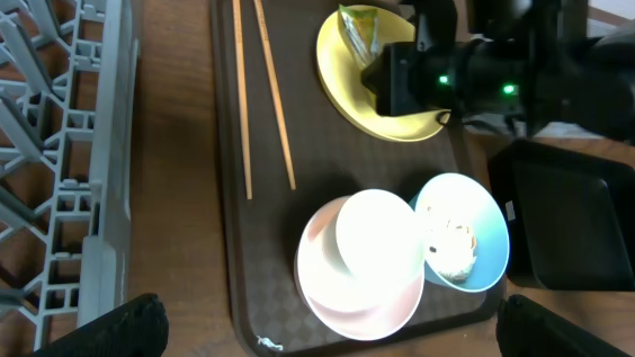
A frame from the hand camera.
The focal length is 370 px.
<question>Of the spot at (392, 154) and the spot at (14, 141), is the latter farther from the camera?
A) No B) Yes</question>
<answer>A) No</answer>
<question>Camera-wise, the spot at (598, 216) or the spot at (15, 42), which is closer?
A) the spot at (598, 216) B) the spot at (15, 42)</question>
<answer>B) the spot at (15, 42)</answer>
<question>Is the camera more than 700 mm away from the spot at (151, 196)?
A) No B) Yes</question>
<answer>A) No</answer>
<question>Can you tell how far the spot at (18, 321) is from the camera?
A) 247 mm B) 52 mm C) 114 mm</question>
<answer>A) 247 mm</answer>
